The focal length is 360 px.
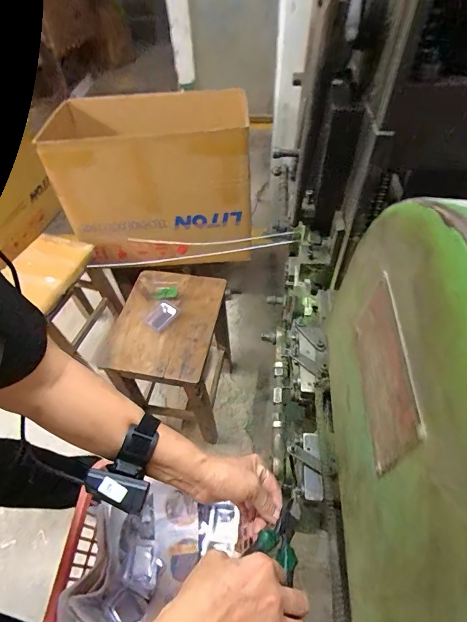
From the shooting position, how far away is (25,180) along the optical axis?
1.857 metres

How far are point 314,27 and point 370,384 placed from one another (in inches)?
22.50

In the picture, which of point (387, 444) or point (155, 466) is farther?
point (155, 466)

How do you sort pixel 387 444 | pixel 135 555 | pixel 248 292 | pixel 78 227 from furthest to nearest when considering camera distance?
pixel 248 292 → pixel 78 227 → pixel 135 555 → pixel 387 444

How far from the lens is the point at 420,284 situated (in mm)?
232

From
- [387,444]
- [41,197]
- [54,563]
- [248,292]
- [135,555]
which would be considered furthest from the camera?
[41,197]

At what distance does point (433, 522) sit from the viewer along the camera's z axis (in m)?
0.180

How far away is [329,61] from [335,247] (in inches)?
10.75

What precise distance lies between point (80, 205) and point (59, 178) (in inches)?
3.81

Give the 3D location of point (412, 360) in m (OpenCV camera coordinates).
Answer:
(0.111, 0.031, 0.222)

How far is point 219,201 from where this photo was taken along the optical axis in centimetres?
115.0

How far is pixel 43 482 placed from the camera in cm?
93.5

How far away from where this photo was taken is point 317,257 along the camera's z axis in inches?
25.77

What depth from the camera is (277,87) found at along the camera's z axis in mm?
1285

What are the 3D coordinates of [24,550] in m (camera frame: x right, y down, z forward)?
(-0.618, 0.707, 1.054)

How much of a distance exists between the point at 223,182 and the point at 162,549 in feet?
3.218

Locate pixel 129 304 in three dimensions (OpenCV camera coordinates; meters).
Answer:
(-0.274, -0.017, 0.942)

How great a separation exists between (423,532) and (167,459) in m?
0.286

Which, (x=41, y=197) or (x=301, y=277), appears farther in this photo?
(x=41, y=197)

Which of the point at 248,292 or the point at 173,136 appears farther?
the point at 248,292

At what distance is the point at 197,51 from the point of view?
2.372 m

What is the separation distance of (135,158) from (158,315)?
1.742ft

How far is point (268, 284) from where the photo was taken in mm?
1616
